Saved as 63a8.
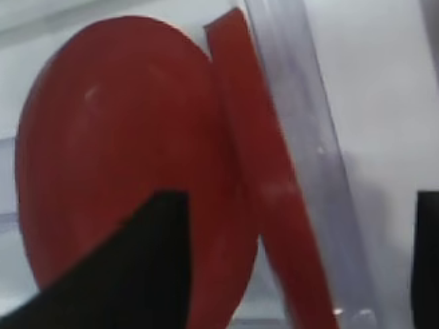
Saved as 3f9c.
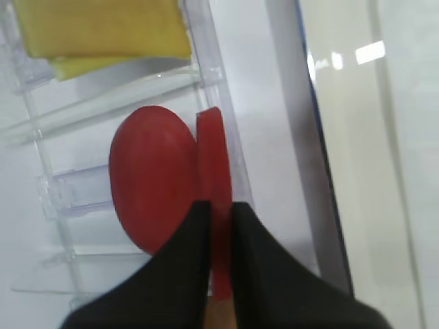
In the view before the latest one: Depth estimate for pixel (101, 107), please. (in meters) 0.153 m
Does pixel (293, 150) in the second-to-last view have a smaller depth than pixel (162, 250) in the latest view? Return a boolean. False
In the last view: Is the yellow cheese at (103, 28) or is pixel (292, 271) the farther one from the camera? The yellow cheese at (103, 28)
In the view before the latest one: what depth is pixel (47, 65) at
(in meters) 0.148 m
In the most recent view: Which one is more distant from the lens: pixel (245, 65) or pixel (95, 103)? Pixel (95, 103)
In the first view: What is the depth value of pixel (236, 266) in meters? 0.186 m
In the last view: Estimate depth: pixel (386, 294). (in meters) 0.192 m
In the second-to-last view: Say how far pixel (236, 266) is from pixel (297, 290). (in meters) 0.053 m
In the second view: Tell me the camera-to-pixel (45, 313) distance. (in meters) 0.325 m
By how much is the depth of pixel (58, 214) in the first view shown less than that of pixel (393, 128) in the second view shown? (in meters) 0.033 m
